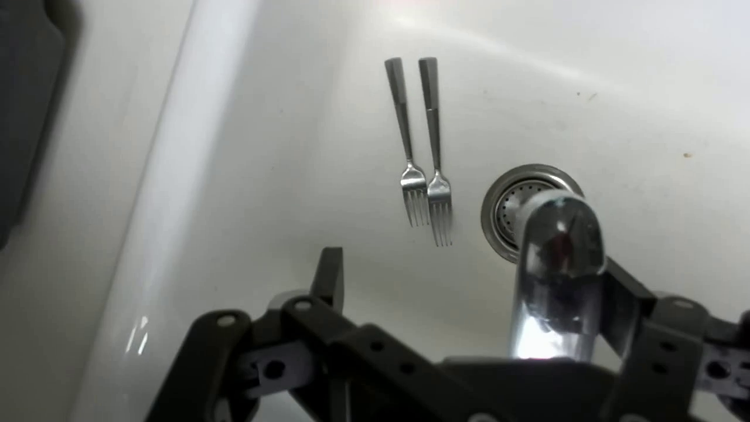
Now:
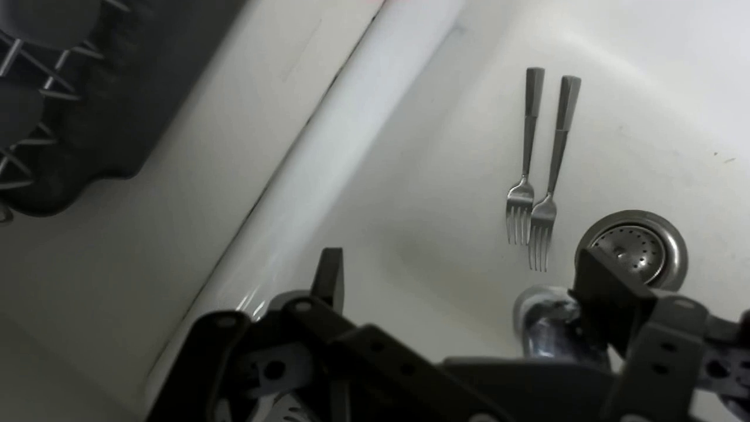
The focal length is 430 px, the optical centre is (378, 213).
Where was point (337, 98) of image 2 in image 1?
[161, 129]
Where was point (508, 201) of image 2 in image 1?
[403, 188]
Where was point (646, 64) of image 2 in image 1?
[490, 29]
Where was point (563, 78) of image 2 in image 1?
[420, 62]
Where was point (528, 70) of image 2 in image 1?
[386, 62]
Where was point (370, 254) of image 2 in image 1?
[285, 269]
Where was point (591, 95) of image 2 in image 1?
[449, 70]
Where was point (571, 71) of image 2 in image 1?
[425, 54]
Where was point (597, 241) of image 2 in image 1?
[502, 204]
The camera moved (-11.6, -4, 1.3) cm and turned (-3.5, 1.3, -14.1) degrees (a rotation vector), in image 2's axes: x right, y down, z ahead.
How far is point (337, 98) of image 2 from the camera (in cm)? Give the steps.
Match in image 1: (161, 129)
Lens distortion: small
With the camera's turn undone = (161, 129) rotated by (3.5, -1.3, 14.1) degrees = (176, 47)
Shift in x = 176 - 337 = -161 px
Pixels from centre = 176 - 378 = -202 px
Depth = (focal length · move right - pixels from centre · move ahead) / shift = (430 · (-11.6) - (-202) · 1.3) / (-161) = (-4988 - (-262.6)) / (-161) = -4725.4 / (-161) = 29.4 cm
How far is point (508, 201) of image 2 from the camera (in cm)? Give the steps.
Match in image 1: (403, 188)
Lens distortion: small
With the camera's turn undone = (403, 188) rotated by (3.5, -1.3, 14.1) degrees = (402, 168)
Shift in x = 402 - 508 = -106 px
Pixels from centre = 402 - 378 = 24 px
Depth = (focal length · move right - pixels from centre · move ahead) / shift = (430 · (-11.6) - 24 · 1.3) / (-106) = (-4988 - 31.2) / (-106) = -5019.2 / (-106) = 47.4 cm
